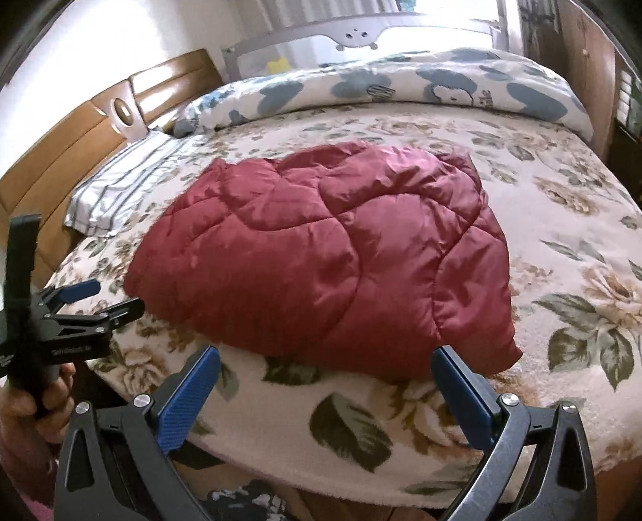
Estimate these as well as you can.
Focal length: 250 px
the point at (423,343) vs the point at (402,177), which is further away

The point at (402,177), it's more distant.

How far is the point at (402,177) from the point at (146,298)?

I get 34.5 cm.

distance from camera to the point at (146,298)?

The camera is 26.7 cm from the point at (146,298).

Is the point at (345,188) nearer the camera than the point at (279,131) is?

yes

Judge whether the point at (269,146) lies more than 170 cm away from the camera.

no

